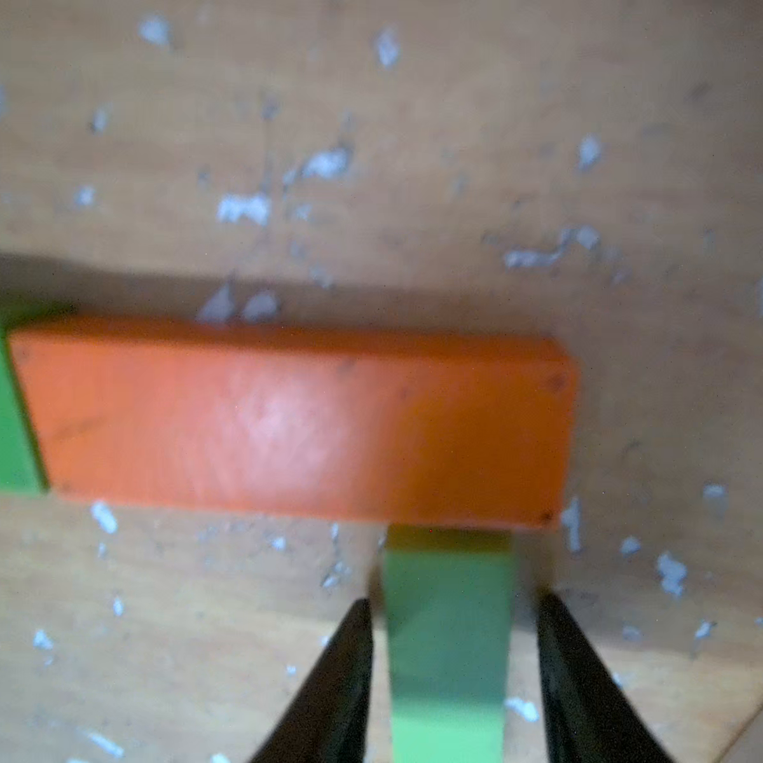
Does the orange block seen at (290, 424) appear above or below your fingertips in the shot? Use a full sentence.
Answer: In the shot, the orange block seen at (290, 424) is above the fingertips.
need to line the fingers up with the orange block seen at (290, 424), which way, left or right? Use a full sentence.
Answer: Aligning the TCP with the orange block seen at (290, 424) requires a shift to the left.
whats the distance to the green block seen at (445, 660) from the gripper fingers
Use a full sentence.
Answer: The distance separating the green block seen at (445, 660) from the fingertips is 0.009m.
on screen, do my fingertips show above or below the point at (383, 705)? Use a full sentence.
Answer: The fingertips appear above the point at (383, 705) in the picture.
